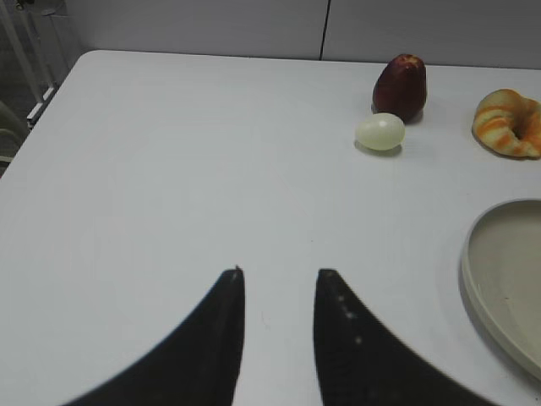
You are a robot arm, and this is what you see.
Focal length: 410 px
Q1. How far is the bread at (507, 124) from where the picture was taken? Answer in a sentence.
A1. The distance from the camera to the bread at (507, 124) is 496 mm.

Q2. Compute the depth of the egg at (379, 132) in camera coordinates. Answer in a sentence.
A2. From the lens, the egg at (379, 132) is about 474 mm away.

Q3. camera to the surface at (84, 381) distance pls
Answer in a sentence.
A3. The surface at (84, 381) lies at roughly 312 mm from the camera.

Q4. distance from camera to the fruit at (401, 87)? Answer in a sentence.
A4. From the viewpoint of this photo, the fruit at (401, 87) is 503 mm away.

